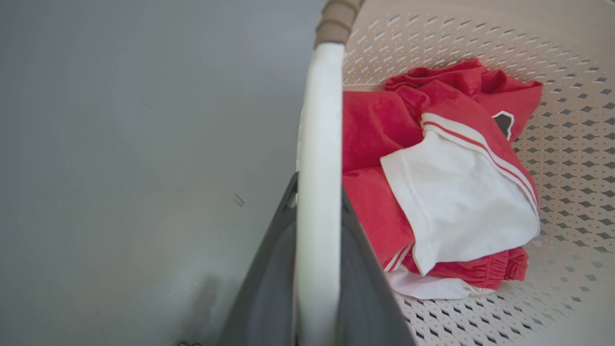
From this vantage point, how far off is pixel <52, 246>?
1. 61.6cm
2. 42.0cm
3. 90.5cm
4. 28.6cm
4.
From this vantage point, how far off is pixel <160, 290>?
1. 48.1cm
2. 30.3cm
2.
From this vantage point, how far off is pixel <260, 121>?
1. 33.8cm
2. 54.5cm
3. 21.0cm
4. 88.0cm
1.
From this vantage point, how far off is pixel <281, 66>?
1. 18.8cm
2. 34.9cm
2.
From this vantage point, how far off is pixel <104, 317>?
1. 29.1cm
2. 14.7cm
1.
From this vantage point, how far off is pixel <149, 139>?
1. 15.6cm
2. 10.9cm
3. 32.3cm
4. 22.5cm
3.
